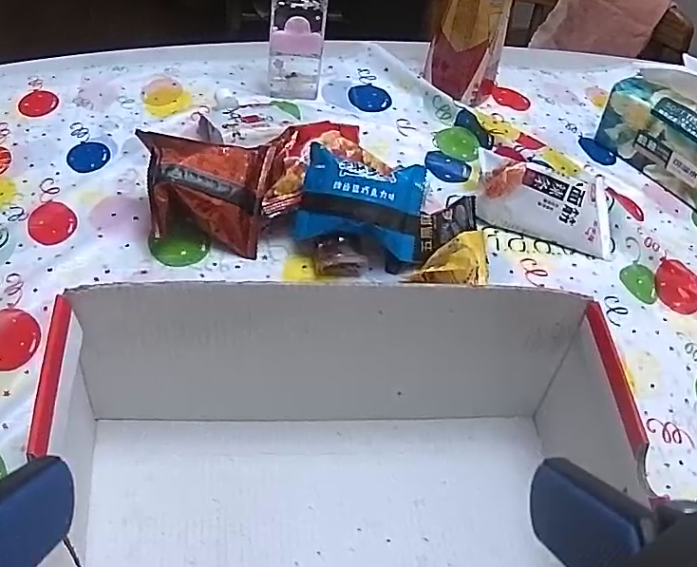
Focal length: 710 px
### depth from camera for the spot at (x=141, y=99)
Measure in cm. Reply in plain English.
Along the camera's viewing axis, the spot at (x=141, y=99) is 63.3 centimetres out.

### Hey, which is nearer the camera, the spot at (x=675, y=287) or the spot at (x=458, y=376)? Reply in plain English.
The nearer to the camera, of the spot at (x=675, y=287) and the spot at (x=458, y=376), is the spot at (x=458, y=376).

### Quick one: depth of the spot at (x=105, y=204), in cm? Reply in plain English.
From the look of it, the spot at (x=105, y=204) is 52.4 centimetres from the camera.

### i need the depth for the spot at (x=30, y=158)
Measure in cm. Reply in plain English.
The image puts the spot at (x=30, y=158) at a depth of 55.6 centimetres.

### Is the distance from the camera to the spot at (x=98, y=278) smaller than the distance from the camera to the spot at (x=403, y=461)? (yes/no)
No.

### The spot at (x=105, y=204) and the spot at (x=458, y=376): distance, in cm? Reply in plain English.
The vector from the spot at (x=105, y=204) to the spot at (x=458, y=376) has a length of 30.2 centimetres.

